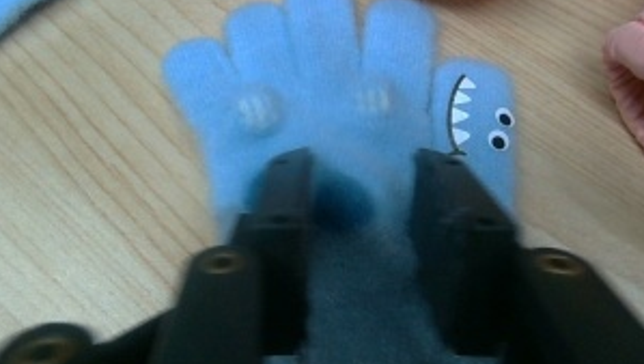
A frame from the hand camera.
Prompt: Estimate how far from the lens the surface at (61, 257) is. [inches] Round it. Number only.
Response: 4

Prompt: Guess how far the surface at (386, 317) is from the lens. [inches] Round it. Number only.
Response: 3

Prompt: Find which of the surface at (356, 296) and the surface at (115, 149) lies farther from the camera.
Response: surface at (115, 149)

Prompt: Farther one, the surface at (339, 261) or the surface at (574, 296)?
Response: surface at (339, 261)

